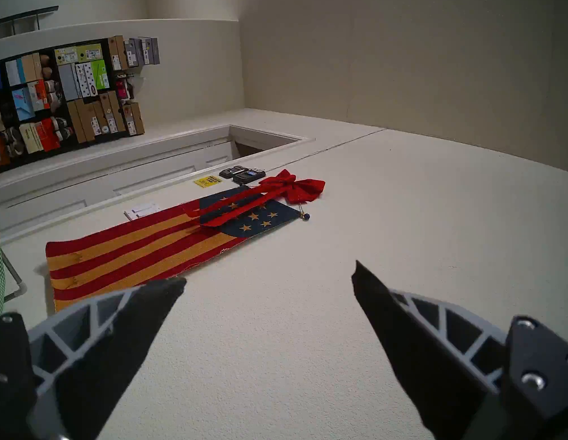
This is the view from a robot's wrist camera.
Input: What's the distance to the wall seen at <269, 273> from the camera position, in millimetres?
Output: 668 millimetres
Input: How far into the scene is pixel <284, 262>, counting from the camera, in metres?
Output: 0.704 metres
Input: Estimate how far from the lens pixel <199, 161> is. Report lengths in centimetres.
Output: 203.3 centimetres
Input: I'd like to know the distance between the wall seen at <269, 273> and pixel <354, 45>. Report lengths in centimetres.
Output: 191.2 centimetres
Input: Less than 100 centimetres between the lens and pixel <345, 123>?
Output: no
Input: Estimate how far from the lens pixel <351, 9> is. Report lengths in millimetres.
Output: 1747 millimetres
